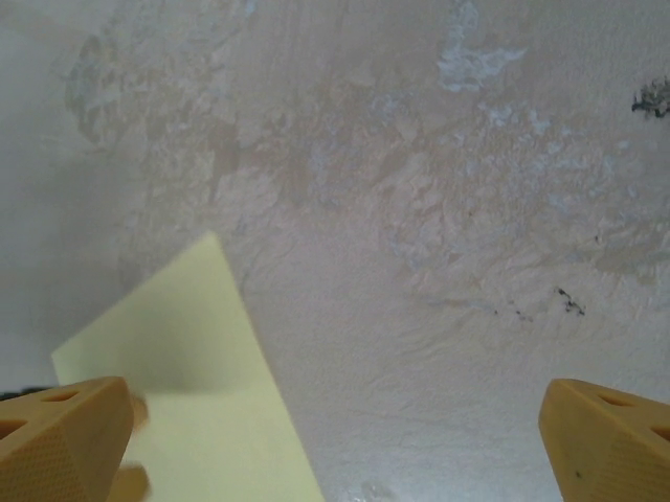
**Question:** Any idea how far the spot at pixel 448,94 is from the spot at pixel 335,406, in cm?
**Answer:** Close to 15 centimeters.

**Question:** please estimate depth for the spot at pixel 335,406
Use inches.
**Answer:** I'd estimate 8 inches.

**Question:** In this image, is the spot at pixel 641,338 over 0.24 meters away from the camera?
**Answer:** No.

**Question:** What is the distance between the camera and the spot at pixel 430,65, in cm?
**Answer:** Roughly 17 centimeters from the viewpoint.

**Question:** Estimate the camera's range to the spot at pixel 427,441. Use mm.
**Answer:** It's roughly 174 millimeters from the lens.

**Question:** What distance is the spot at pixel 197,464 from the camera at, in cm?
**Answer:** Roughly 24 centimeters from the viewpoint.

